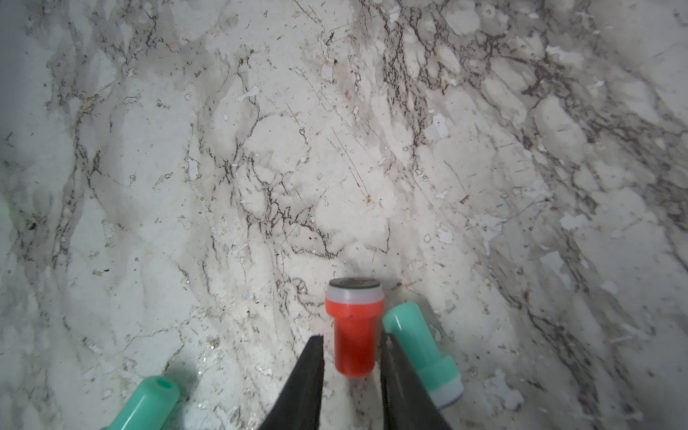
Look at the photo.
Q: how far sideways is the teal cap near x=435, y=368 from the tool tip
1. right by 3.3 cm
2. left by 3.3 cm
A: 1
